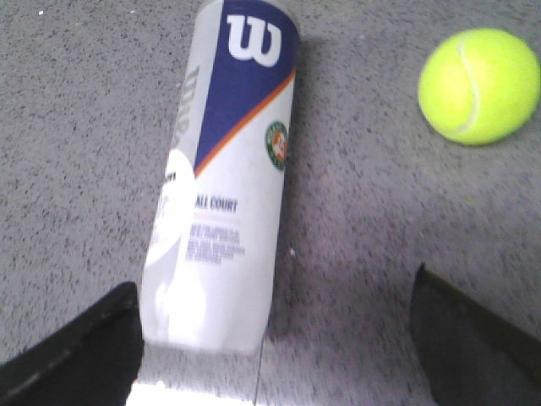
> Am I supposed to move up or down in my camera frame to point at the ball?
Up, in the camera frame.
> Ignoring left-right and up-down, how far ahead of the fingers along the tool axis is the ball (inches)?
5.1 inches or so.
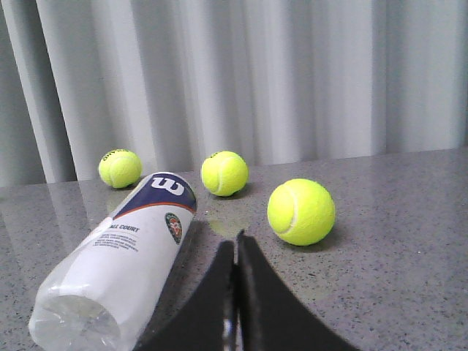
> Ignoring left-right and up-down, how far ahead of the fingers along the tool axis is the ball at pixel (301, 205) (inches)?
7.8 inches or so.
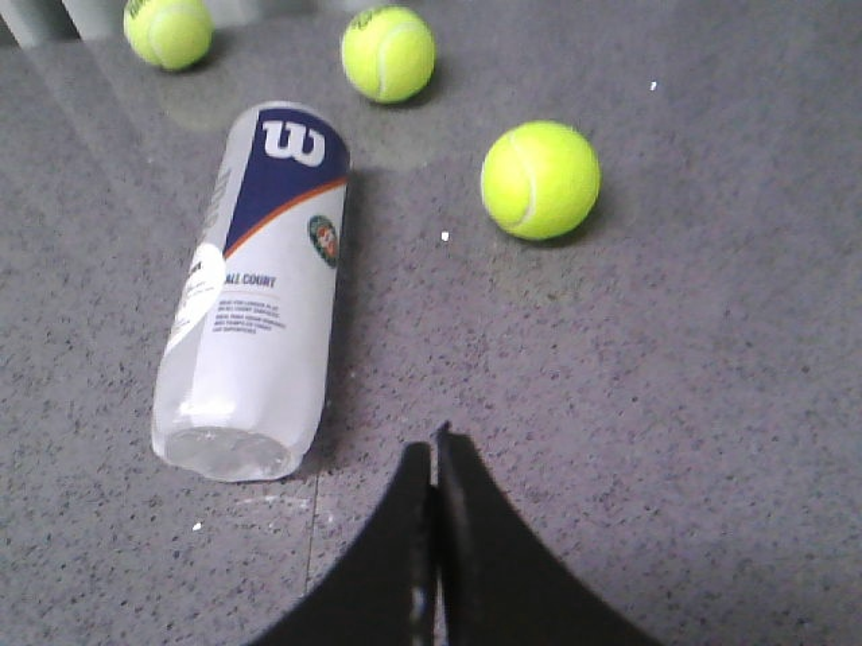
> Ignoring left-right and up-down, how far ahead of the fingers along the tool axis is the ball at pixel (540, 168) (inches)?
9.8 inches or so.
